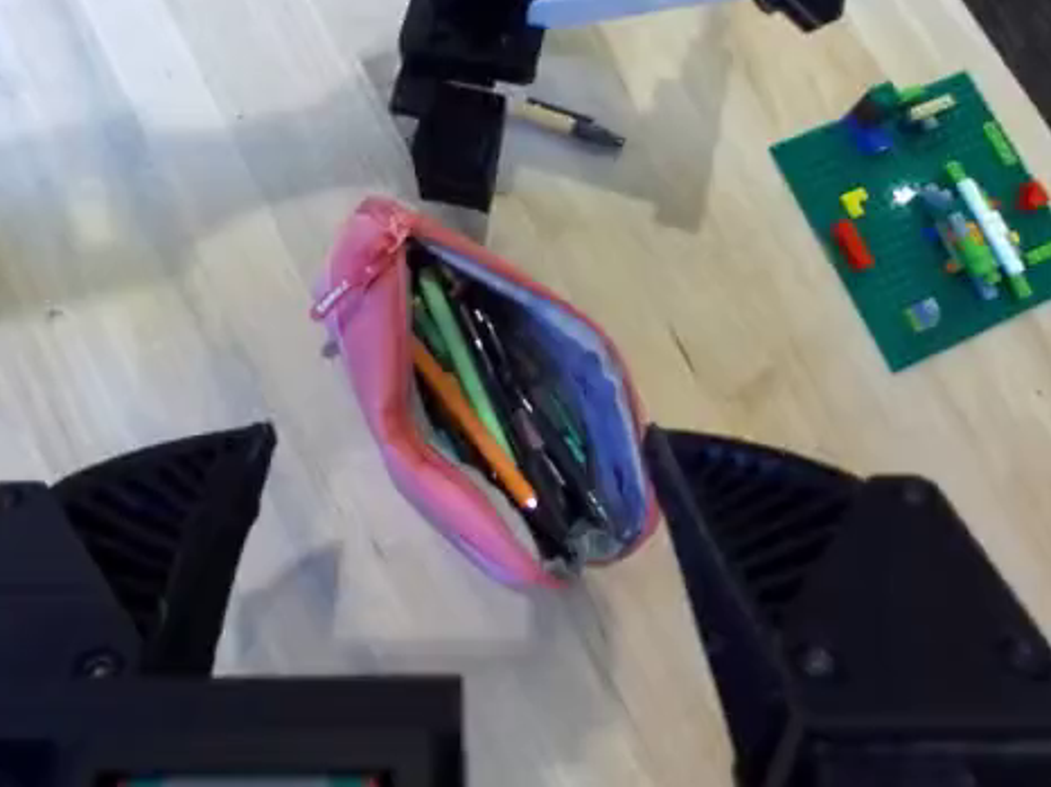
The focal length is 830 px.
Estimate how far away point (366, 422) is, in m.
0.455
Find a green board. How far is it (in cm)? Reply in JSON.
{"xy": [826, 165], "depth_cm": 52.6}
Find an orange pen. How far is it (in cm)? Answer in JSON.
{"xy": [438, 379], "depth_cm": 42.4}
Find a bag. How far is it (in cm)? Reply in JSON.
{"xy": [364, 298], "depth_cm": 39.7}
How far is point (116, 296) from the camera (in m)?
0.457
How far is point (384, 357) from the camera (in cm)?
38.9
